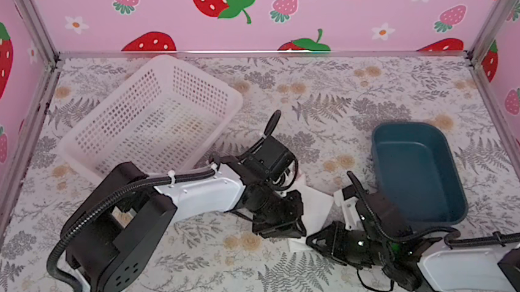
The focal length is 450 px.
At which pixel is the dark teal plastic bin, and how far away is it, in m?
(415, 164), 1.010 m
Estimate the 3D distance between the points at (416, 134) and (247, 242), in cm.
44.7
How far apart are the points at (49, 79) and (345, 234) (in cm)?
88.8
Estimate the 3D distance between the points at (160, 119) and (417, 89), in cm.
66.5
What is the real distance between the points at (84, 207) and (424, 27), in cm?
102.0
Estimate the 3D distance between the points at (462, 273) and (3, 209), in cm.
91.4
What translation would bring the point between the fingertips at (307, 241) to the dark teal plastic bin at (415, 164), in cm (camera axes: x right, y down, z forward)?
26.0, -13.7, 11.3
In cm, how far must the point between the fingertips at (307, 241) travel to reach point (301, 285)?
8.6
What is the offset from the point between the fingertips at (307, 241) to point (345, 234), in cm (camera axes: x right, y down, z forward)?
5.6, -3.9, -8.0
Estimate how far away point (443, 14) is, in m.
1.19
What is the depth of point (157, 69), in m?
1.09
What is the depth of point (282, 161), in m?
0.78
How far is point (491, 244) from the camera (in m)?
0.55
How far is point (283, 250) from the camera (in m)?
0.89
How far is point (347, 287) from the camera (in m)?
0.85
